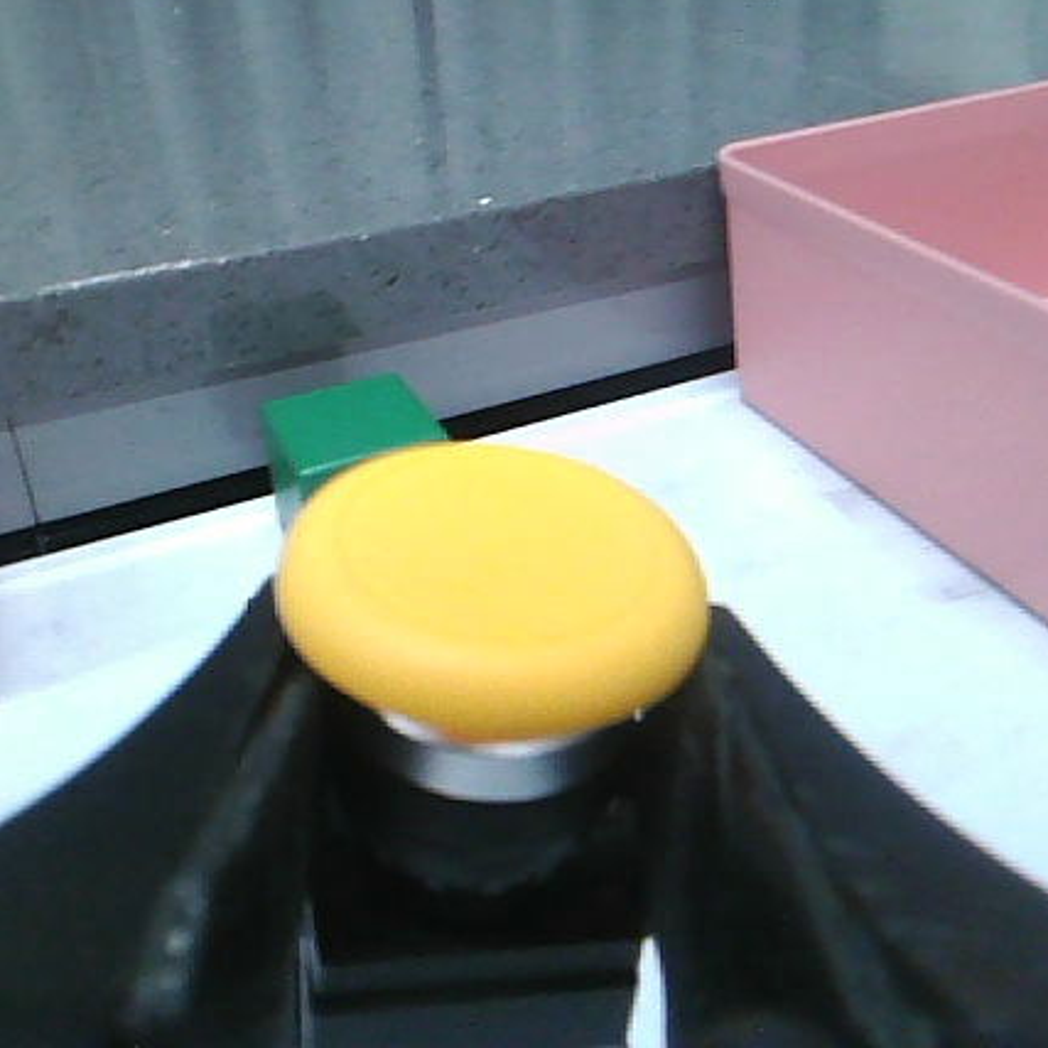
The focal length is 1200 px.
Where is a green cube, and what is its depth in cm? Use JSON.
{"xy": [330, 428], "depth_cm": 38.1}
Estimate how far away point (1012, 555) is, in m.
0.355
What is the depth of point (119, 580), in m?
0.394
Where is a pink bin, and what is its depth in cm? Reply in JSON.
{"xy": [1012, 300], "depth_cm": 32.4}
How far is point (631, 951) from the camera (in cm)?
11.1
